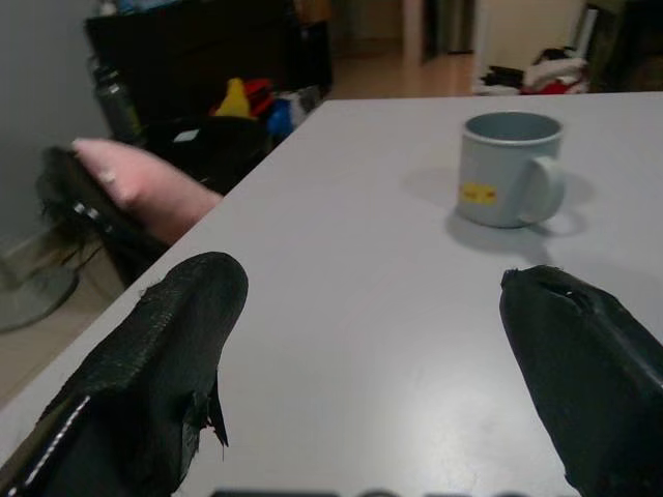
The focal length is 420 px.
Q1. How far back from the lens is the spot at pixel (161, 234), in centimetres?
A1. approx. 74.7 centimetres

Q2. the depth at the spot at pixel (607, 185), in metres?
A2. approx. 0.414 metres

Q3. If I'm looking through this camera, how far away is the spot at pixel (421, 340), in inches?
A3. approx. 10.9 inches

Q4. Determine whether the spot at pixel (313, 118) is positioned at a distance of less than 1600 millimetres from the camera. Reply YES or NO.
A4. YES

